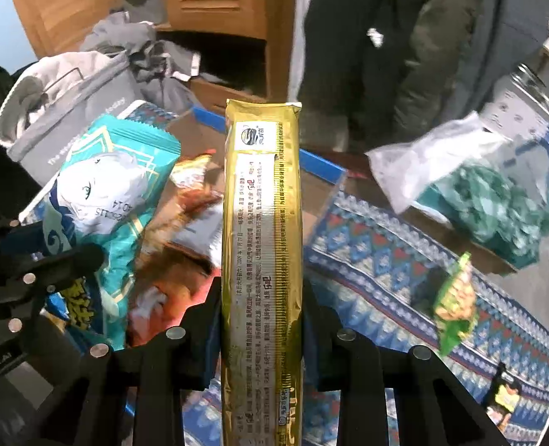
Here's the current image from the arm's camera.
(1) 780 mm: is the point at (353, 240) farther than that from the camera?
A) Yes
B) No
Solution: B
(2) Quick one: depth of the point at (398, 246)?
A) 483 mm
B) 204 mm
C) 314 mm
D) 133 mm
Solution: C
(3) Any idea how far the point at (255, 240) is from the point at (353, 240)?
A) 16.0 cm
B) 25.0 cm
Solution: B
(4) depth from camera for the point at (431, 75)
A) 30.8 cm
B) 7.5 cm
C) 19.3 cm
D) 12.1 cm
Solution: A
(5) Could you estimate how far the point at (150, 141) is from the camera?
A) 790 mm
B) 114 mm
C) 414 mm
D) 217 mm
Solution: B
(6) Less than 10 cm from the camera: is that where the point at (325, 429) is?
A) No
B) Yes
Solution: A
